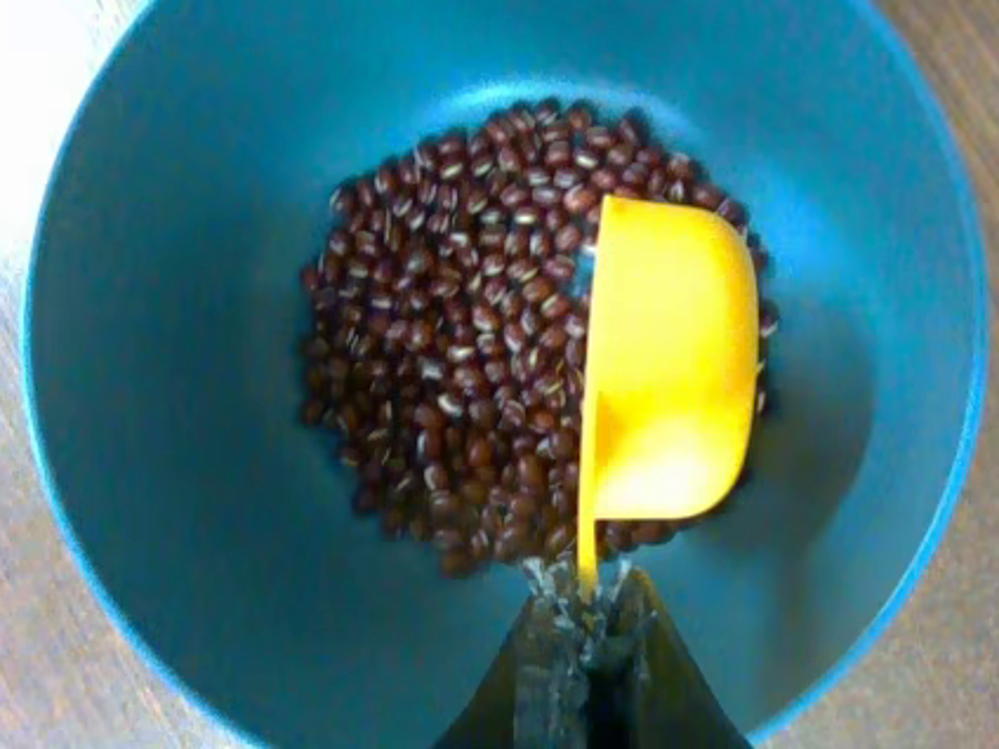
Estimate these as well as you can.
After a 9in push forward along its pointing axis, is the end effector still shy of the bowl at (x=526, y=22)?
no
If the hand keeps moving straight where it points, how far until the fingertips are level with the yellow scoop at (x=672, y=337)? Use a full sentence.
Depth-wise, along the approach, the yellow scoop at (x=672, y=337) lies in front of the fingers by 5cm.
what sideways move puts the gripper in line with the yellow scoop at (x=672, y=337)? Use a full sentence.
For the fingers to line up with the yellow scoop at (x=672, y=337), the hand should shift 1cm right.
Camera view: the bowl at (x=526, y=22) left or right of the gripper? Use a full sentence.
In the photo, the bowl at (x=526, y=22) is found to the left of the gripper.
